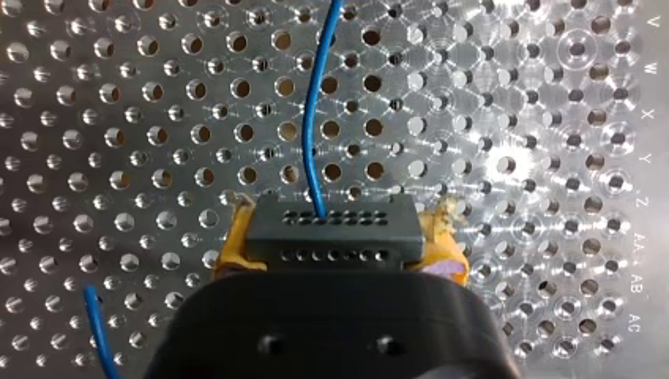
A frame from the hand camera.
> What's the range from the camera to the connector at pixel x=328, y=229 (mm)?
113 mm
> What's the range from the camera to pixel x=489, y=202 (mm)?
223 mm
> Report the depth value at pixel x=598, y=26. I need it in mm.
210 mm
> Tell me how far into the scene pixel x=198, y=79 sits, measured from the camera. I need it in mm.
216 mm
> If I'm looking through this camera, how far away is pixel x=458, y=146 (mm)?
219 mm
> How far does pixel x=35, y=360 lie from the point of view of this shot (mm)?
239 mm
